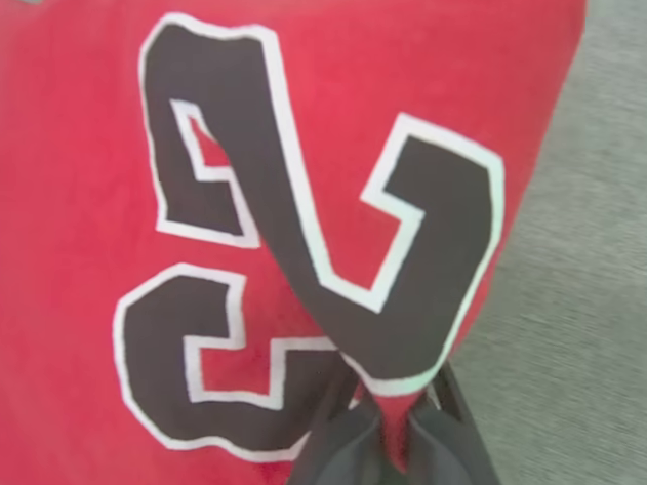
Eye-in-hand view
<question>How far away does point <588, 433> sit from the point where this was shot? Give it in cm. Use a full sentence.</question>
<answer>The estimated depth of point <588, 433> from the camera is 15.4 centimetres.</answer>
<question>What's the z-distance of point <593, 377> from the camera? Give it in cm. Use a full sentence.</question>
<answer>The camera sees point <593, 377> at a depth of 15.5 centimetres.</answer>
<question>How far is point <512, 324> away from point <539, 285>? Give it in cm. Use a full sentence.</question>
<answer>The Euclidean distance from point <512, 324> to point <539, 285> measures 1.6 centimetres.</answer>
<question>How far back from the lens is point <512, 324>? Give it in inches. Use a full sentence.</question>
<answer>Measured from the camera, point <512, 324> is 6.4 inches away.</answer>
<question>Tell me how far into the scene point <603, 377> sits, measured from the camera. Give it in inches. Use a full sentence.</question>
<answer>Along the camera's viewing axis, point <603, 377> is 6.1 inches out.</answer>
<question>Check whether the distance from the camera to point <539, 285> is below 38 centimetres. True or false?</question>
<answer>true</answer>
